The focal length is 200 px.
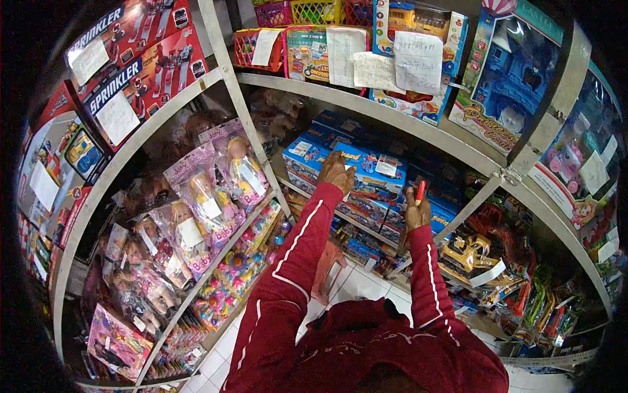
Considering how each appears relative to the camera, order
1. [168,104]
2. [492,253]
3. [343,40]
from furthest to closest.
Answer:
[492,253]
[168,104]
[343,40]

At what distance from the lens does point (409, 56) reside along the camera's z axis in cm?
22.8

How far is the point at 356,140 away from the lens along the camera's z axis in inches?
28.57

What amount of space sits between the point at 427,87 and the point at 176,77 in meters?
0.51

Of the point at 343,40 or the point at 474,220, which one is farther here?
the point at 474,220

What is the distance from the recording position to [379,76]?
29.2 centimetres

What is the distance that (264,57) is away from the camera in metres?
0.34

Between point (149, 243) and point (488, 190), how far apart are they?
1.08 m

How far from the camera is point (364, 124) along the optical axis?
30.73 inches

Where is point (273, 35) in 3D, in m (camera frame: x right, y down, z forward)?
(-0.112, -0.360, 0.308)

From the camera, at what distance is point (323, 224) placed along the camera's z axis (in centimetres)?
39.2

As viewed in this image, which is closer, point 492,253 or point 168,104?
point 168,104

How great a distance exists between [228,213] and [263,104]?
27.16 inches

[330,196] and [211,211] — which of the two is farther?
[211,211]

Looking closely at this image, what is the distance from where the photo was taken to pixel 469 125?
0.31 metres

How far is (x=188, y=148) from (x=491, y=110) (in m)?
1.20

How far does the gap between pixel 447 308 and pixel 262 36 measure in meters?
0.71

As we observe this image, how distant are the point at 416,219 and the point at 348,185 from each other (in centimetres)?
16.8

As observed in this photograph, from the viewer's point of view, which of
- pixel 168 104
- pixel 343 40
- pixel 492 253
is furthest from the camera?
pixel 492 253

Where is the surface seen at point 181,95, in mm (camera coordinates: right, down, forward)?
(-332, -249, 325)

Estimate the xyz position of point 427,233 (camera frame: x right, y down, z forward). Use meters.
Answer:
(0.218, 0.064, 0.387)

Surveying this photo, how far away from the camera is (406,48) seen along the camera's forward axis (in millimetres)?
217

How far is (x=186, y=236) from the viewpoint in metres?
0.65
